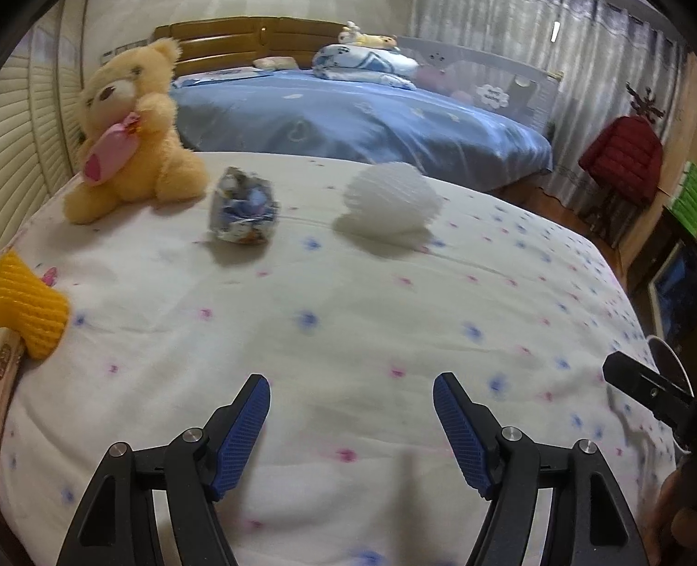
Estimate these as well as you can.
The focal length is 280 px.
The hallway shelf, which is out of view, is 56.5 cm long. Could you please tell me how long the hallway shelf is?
The hallway shelf is 56.5 cm long.
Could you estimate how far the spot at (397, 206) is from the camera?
That's 225 mm.
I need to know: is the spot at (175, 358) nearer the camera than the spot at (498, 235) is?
Yes.
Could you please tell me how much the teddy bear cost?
I'm sorry, but I can't tell its price from the photo.
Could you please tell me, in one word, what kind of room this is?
Bedroom
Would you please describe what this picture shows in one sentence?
Two black gripper fingers with blue pads reach over a white cloth with red and blue spots, on which a teddy bear, a crumpled ball and a white ridged object sit, with a blue-covered bed and grey curtains behind.
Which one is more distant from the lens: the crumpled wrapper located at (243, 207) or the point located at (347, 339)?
That would be the crumpled wrapper.
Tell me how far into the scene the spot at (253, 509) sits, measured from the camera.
Somewhere near 91 mm.
